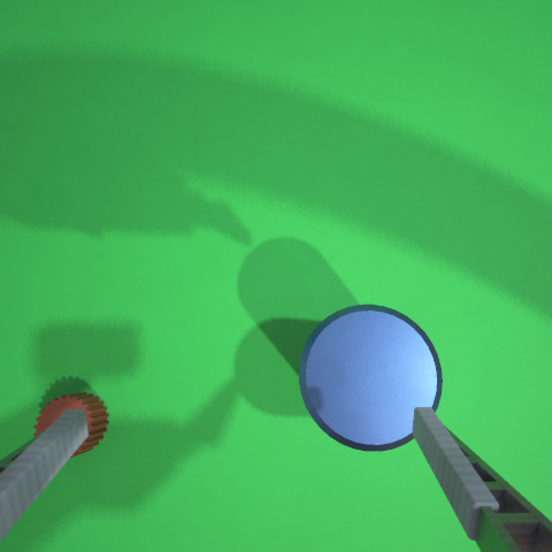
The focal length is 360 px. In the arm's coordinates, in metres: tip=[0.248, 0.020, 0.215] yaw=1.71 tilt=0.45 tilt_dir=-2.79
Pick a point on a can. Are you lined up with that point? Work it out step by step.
Can: at (368, 376)
Going straight down, the gripper lands at: (294, 383)
Error right in the image ~ 0.046 m
Error up in the image ~ 0.012 m
Image right, in the arm's axes = (cos(yaw), sin(yaw)) = (cos(1.71), sin(1.71)) = (-0.139, 0.990)
Image up, in the arm's axes = (-sin(yaw), cos(yaw)) = (-0.990, -0.139)
Move = error right * image right + error up * image up = 0.046 * (-0.139, 0.990) + 0.012 * (-0.990, -0.139) = (-0.018, 0.044) m
New position = tip + move = (0.248, 0.020) + (-0.018, 0.044) = (0.230, 0.064) m
Length of the move = sqrt((-0.018)**2 + 0.044**2) = 0.048 m
Lined up (within 0.02 m)? 0.048 >= 0.02, so no
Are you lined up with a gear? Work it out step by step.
Gear: at (93, 418)
Going straight down, the gripper lands at: (294, 383)
Error right in the image ~ -0.152 m
Error up in the image ~ -0.024 m
Image right, in the arm's axes = (cos(yaw), sin(yaw)) = (cos(1.71), sin(1.71)) = (-0.139, 0.990)
Image up, in the arm's axes = (-sin(yaw), cos(yaw)) = (-0.990, -0.139)
Move = error right * image right + error up * image up = -0.152 * (-0.139, 0.990) + (-0.024) * (-0.990, -0.139) = (0.045, -0.147) m
New position = tip + move = (0.248, 0.020) + (0.045, -0.147) = (0.293, -0.127) m
Length of the move = sqrt(0.045**2 + (-0.147)**2) = 0.154 m
Lined up (within 0.02 m)? 0.154 >= 0.02, so no
